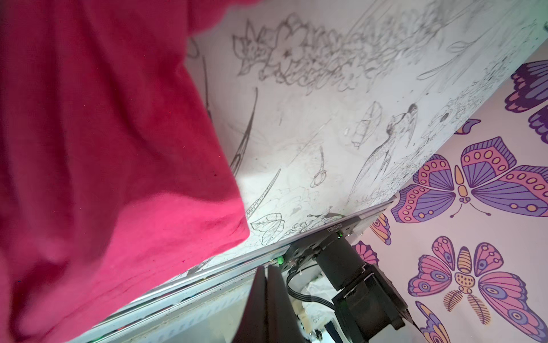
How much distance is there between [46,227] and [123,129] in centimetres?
4.1

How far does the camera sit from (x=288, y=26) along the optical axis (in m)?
0.076

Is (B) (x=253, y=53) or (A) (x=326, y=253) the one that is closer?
(B) (x=253, y=53)

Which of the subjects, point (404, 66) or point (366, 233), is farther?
point (366, 233)

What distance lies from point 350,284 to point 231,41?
0.322 m

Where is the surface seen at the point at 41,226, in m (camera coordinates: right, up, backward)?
(-0.075, -0.018, -0.063)

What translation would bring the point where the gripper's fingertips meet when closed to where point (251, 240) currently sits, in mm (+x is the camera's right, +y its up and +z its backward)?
(-19, -15, -94)

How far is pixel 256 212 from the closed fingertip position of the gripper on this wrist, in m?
0.067

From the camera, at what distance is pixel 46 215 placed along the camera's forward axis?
0.062 m

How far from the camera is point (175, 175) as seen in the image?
0.272ft

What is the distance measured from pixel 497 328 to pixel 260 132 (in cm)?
65.4

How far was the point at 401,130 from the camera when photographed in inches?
8.66

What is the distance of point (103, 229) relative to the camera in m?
0.074

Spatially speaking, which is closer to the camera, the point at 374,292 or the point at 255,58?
the point at 255,58

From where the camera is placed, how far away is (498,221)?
39.3 cm

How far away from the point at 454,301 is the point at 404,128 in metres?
0.489

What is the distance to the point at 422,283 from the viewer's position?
0.494 m

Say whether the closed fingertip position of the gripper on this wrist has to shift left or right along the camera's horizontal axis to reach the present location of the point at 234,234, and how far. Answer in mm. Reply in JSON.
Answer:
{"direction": "left", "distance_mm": 25}

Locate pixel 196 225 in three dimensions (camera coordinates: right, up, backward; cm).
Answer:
(-4.3, -3.1, -11.2)

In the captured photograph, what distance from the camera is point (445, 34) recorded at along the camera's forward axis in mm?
142

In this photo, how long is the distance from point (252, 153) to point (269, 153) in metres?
0.013

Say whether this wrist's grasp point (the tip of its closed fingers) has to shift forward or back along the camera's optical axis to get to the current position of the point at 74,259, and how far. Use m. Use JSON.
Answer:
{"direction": "back", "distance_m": 0.022}

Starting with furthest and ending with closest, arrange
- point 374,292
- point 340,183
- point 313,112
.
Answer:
point 374,292, point 340,183, point 313,112

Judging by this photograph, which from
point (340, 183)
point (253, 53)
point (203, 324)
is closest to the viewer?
point (253, 53)

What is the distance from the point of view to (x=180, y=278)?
0.531 ft

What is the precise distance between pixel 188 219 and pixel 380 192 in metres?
0.384

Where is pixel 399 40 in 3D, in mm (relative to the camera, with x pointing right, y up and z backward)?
(79, 73, -118)
